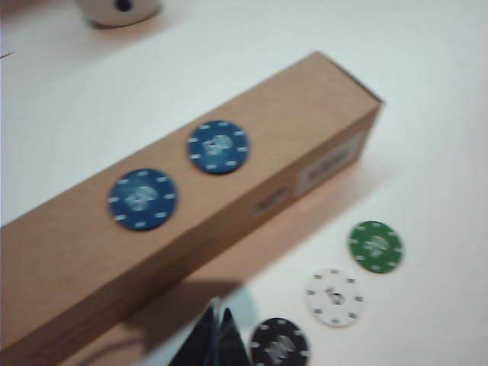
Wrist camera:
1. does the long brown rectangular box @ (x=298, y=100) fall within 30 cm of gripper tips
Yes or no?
yes
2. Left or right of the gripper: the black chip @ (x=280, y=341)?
right
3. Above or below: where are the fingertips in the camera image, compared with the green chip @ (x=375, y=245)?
below
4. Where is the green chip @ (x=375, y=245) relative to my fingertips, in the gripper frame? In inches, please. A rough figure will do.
4 in right, 3 in down and 5 in forward
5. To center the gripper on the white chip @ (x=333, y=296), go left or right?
right
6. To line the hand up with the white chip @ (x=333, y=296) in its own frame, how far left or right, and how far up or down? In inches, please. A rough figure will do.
3 in right and 4 in down
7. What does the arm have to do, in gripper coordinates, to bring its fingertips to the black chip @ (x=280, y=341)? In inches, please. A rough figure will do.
1 in right, 5 in down and 3 in forward
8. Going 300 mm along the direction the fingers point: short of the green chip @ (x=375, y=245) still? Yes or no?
no
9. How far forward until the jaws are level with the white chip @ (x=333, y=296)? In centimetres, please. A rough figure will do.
11 cm
